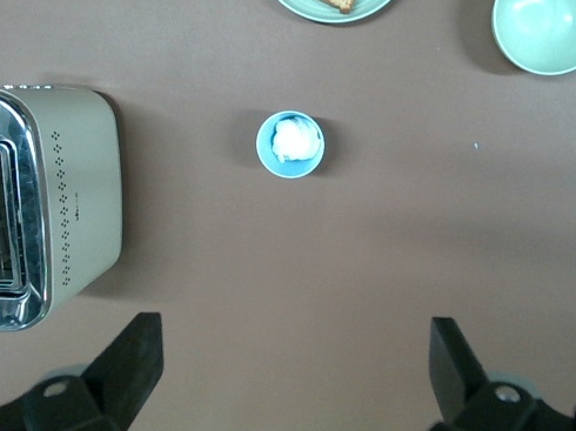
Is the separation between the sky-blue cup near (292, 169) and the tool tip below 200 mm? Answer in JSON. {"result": false}
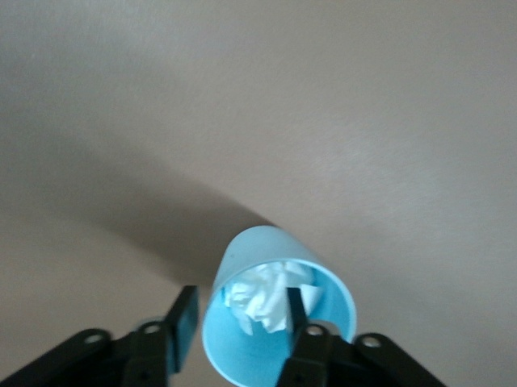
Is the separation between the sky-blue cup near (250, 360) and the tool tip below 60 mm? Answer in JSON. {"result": true}
